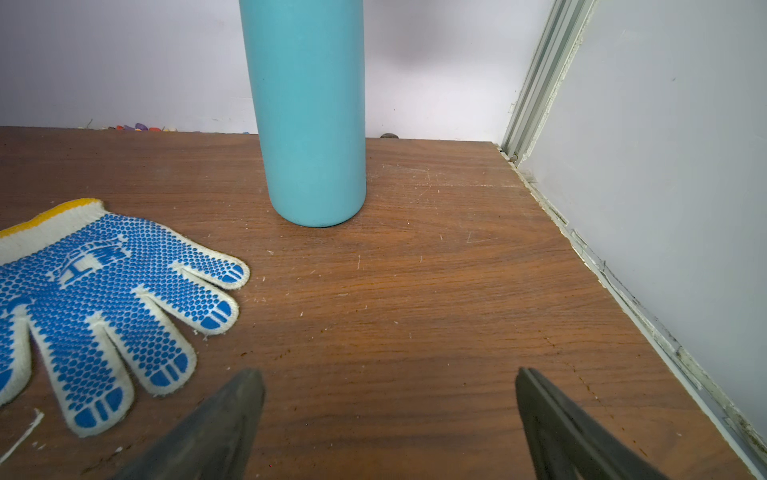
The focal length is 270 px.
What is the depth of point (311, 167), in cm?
22.7
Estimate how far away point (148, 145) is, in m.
0.343
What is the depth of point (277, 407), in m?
0.161
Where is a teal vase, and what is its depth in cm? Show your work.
Position in the image: (310, 124)
Edge pixels: (255, 114), (365, 111)
Size in the image = sqrt((365 - 255)**2 + (114 - 111)**2) = 110 px
Physical size ~ 8.9 cm
Depth = focal length * physical size / size in the image = 270 * 8.9 / 110 = 21.8 cm
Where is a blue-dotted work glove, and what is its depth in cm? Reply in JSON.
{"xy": [96, 299], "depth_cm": 18.8}
